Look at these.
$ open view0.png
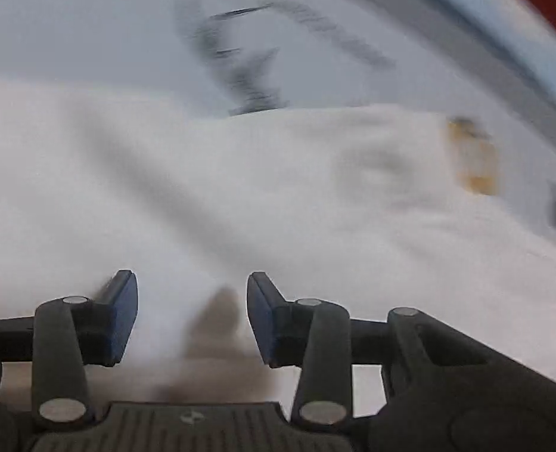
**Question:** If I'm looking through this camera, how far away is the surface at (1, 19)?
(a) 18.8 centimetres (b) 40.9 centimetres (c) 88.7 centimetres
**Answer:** a

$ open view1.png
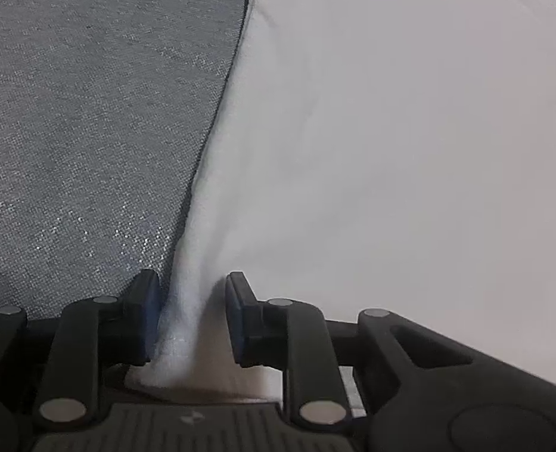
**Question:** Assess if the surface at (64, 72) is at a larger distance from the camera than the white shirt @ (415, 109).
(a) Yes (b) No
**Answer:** b

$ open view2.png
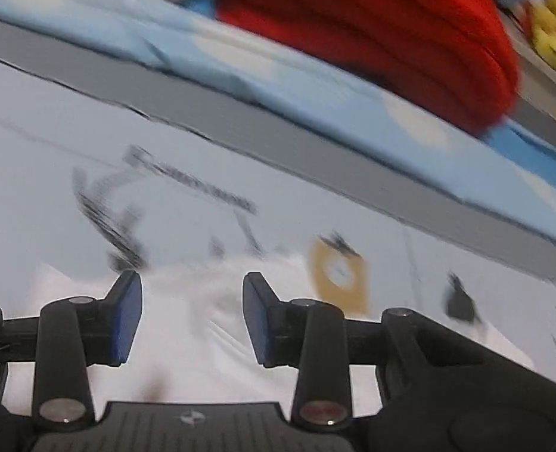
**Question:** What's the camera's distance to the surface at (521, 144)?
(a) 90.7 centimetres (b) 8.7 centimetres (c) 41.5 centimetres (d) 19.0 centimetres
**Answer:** a

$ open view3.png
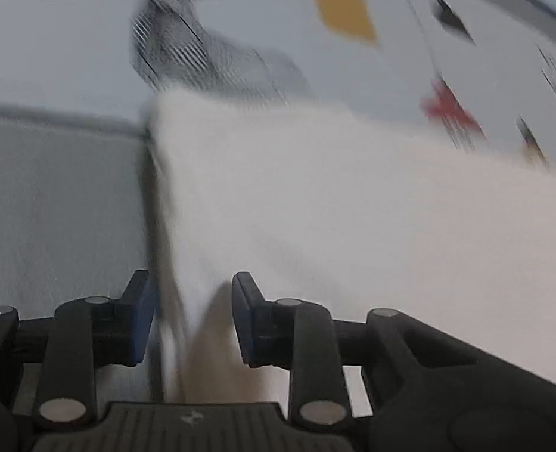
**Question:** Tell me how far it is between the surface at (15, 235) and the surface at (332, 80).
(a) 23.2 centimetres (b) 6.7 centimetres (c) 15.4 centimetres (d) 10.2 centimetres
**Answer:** a

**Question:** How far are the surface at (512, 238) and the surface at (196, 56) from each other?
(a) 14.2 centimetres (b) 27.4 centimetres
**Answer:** b

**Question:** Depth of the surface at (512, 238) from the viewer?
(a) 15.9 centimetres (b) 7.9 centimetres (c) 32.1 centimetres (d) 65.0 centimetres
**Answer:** c

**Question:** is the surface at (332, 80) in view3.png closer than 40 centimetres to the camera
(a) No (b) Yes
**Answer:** b

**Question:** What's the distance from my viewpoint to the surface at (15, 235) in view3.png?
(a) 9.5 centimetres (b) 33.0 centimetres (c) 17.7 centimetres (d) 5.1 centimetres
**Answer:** c

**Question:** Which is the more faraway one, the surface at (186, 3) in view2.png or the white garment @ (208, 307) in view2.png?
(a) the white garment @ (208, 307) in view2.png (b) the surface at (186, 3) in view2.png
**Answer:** b

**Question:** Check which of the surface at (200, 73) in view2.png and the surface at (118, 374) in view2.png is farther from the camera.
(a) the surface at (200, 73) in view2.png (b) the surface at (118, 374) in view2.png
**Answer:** a

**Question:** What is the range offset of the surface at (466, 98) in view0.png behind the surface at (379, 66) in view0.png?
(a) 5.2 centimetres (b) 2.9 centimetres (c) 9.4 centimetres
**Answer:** a

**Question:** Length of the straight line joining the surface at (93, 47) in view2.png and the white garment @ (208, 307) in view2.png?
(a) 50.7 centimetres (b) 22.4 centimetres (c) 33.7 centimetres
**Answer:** c

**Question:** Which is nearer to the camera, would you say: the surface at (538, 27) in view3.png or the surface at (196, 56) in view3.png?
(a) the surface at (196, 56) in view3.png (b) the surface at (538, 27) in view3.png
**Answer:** a

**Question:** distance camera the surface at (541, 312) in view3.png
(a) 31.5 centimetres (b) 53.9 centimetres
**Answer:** a

